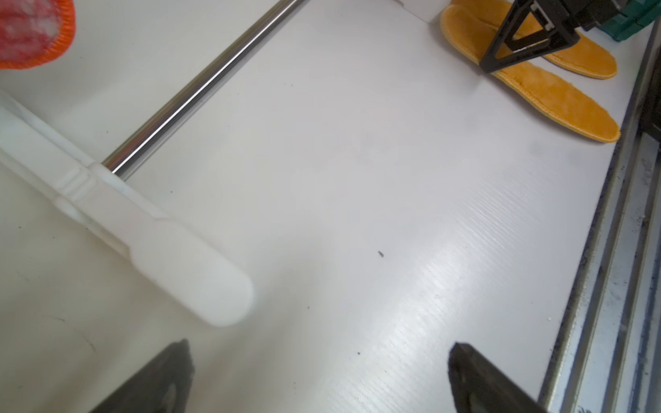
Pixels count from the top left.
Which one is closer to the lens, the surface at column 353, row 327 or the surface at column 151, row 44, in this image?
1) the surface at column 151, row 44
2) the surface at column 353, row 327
2)
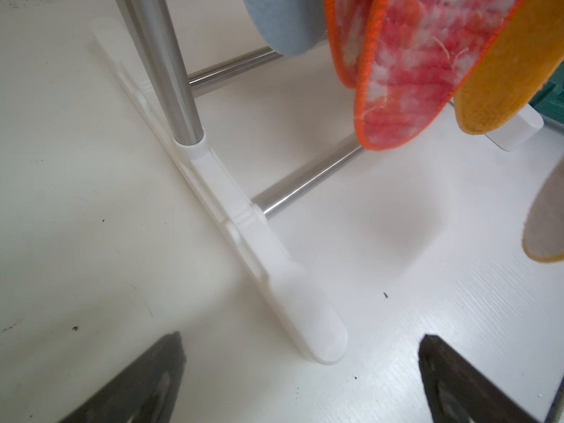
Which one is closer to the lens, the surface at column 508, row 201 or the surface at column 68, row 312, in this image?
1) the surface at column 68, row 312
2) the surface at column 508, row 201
1)
